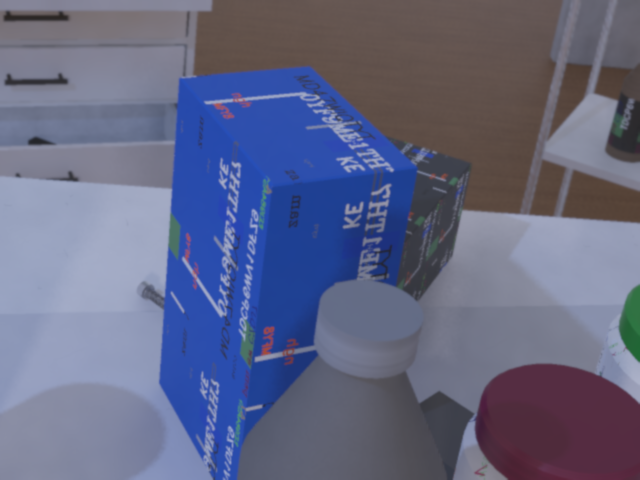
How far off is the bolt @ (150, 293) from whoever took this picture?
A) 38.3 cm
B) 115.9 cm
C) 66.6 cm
C
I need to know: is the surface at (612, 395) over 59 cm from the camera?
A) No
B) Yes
A
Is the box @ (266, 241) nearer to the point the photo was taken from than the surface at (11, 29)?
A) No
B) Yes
B
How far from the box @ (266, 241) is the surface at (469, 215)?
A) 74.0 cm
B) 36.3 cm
B
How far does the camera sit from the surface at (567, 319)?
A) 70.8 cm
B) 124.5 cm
A
